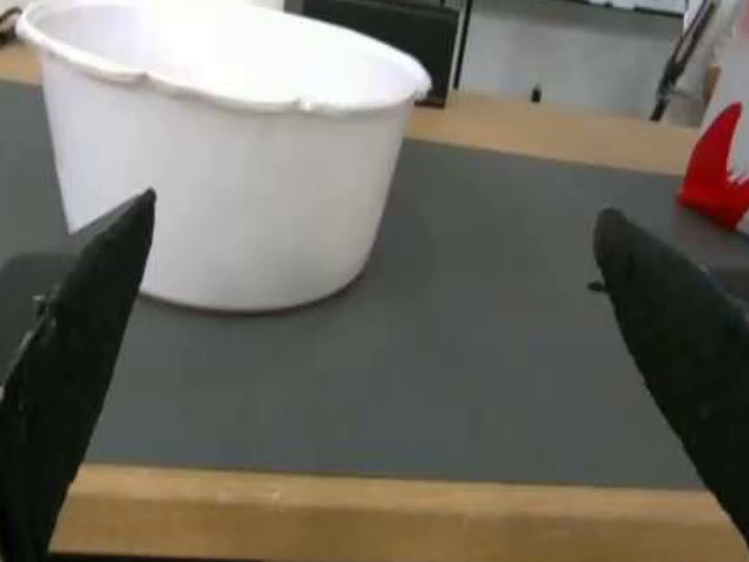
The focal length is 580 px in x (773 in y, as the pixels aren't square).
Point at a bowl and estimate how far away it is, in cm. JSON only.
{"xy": [221, 154], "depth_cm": 26.2}
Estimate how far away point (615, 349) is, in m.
0.334
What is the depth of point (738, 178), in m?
0.506
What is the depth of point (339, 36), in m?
0.422
